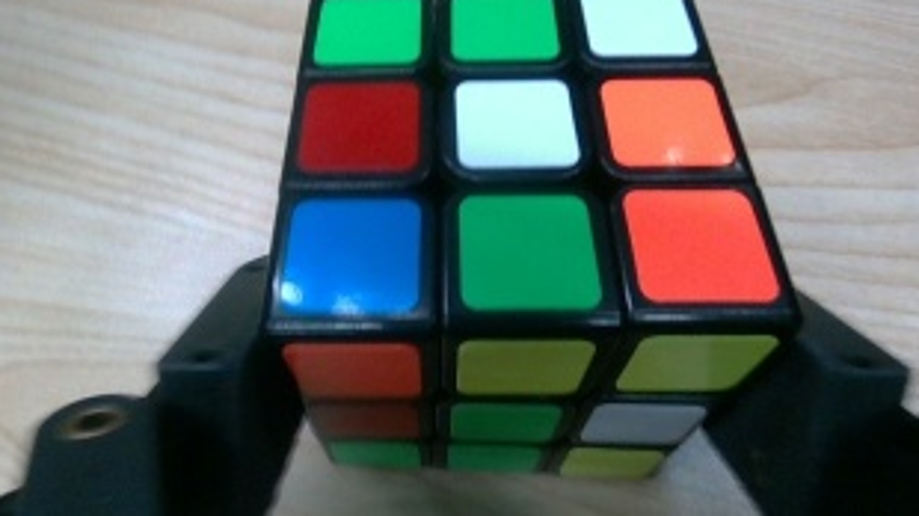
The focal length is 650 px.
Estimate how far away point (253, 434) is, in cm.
6.9
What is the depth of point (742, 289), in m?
0.060
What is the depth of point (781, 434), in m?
0.070
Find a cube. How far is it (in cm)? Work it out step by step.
Pixel: (517, 209)
Edge pixels: (274, 231), (769, 231)
Size in the image = 769 − 274 = 495 px
True size ≈ 4.9 cm
Depth = focal length × true size / size in the image = 650 × 4.9 / 495 = 6.4 cm
